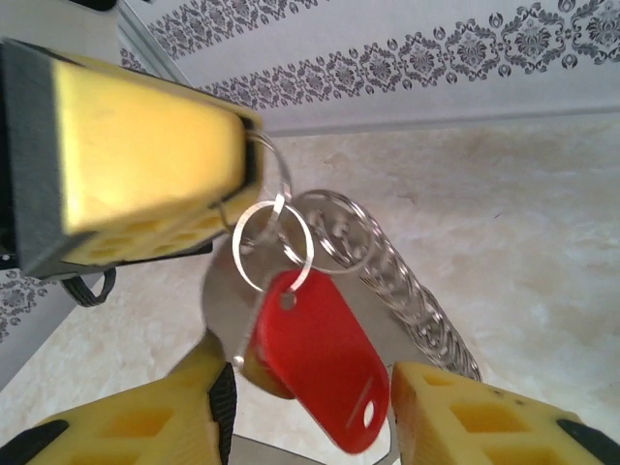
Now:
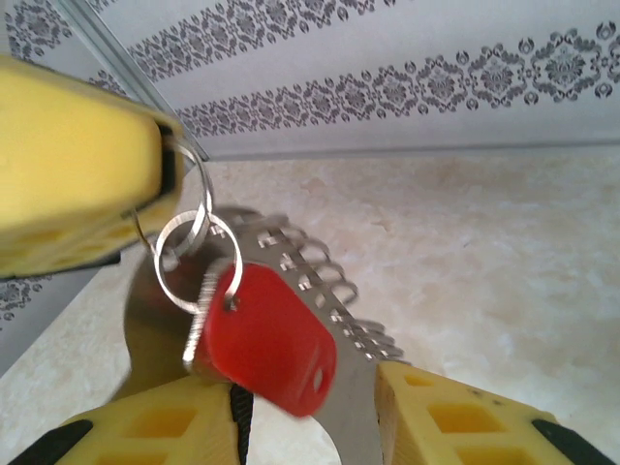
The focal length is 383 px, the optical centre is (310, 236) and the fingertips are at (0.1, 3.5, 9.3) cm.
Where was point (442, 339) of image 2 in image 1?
[473, 310]
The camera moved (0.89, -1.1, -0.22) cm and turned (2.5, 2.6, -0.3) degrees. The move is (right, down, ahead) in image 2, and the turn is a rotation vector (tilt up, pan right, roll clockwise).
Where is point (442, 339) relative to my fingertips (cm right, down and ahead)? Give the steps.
In image 1: (473, 310)
Lens distortion: small
Corrected for the turn = (473, 310) rotated by (-2.5, -2.6, 0.3) degrees = (454, 327)
Shift in x = 454 − 442 = 12 px
Pixels from centre = 454 − 310 = 144 px
Depth = (focal length × move right − pixels from centre × move ahead) ÷ shift = (383 × 0.89 − 144 × (-0.22)) ÷ 12 = (340.87 − (-31.68)) ÷ 12 = 372.55 ÷ 12 = 31.0 cm
Right of the camera = (x − centre x) × depth ÷ focal length = (442 − 310) × 31.0 ÷ 383 = 10.7 cm
Down from the camera = (y − centre y) × depth ÷ focal length = (339 − 236) × 31.0 ÷ 383 = 8.3 cm
From the fingertips = (right, down, depth) − fingertips = (10.7, 8.3, 31.0) − (0.1, 3.5, 9.3) = (10.6, 4.8, 21.7) cm
Between the fingers? no
